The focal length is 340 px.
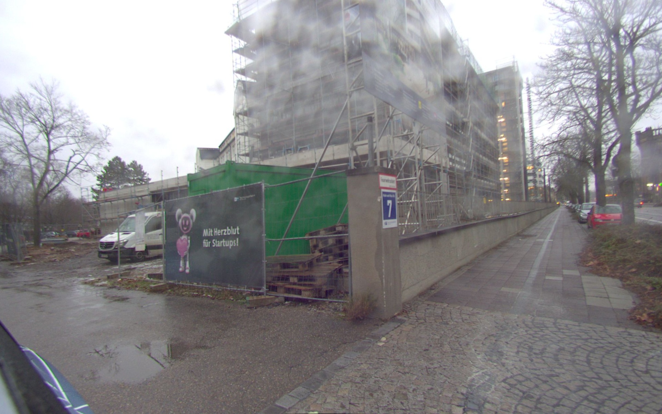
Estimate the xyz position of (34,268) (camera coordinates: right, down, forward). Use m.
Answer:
(-12.66, 2.66, 14.98)

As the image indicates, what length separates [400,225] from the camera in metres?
4.70

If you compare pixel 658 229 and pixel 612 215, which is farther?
pixel 612 215

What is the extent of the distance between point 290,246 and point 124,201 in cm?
3698

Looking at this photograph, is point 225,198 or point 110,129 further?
point 110,129

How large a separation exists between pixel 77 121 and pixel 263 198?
2827 cm

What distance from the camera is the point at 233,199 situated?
20.4 ft

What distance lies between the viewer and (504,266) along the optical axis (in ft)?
26.2

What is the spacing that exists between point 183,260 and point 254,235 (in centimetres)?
237

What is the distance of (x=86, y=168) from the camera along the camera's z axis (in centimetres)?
2301

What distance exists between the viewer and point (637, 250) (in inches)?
292

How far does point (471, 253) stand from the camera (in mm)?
8667

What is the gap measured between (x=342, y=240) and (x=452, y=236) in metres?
2.35

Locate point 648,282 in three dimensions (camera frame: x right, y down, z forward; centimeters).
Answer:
(533, 123, 568)

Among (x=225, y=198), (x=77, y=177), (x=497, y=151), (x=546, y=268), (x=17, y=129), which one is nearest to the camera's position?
(x=225, y=198)

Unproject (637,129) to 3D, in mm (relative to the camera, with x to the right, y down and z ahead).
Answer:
(10769, -2573, 11903)

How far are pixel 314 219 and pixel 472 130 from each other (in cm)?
4348

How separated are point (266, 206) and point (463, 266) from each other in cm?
496

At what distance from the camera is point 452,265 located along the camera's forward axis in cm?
719

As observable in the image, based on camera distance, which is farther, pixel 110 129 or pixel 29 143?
pixel 110 129

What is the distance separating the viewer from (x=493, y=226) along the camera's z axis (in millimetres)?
11481

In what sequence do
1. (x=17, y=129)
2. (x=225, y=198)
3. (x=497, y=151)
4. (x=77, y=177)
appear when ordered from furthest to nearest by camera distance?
(x=497, y=151) > (x=17, y=129) > (x=77, y=177) > (x=225, y=198)

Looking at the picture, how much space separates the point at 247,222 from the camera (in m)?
6.00
